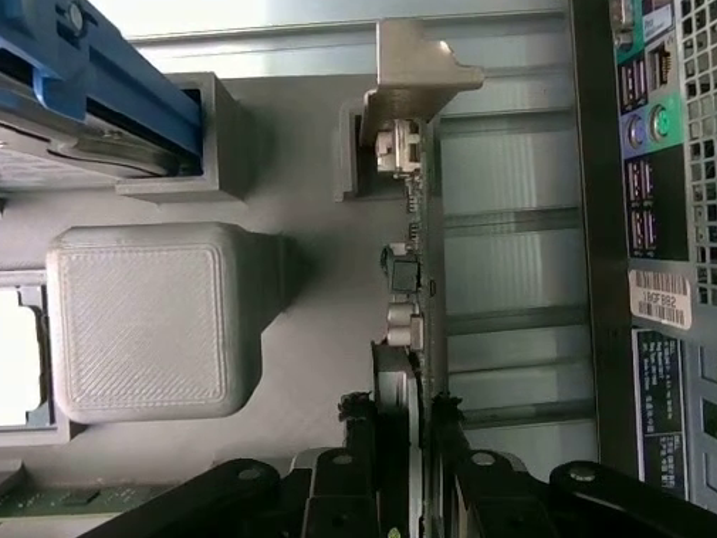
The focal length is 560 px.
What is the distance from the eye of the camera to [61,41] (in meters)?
0.090

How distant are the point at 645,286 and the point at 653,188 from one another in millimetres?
35

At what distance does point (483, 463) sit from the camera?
0.108 m

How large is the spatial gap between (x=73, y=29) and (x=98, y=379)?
5.9 cm

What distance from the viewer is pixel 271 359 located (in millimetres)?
224

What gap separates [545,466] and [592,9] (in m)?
0.181

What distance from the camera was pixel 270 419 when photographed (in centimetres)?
22.5

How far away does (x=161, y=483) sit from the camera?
226mm

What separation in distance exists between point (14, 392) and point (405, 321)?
15.6 cm

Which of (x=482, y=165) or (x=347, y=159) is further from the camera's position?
(x=482, y=165)

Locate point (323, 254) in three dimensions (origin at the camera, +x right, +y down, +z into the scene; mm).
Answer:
(-14, -6, 222)

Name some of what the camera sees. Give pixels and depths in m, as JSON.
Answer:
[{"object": "gpu", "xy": [412, 278], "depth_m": 0.149}]

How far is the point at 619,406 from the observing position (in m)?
0.215

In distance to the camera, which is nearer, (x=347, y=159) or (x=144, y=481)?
(x=347, y=159)

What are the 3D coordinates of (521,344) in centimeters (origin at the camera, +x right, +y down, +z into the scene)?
(6.7, 3.1, 22.8)

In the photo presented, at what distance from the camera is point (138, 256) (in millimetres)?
80

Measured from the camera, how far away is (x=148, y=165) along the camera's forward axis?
0.160 meters

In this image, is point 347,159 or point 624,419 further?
point 624,419
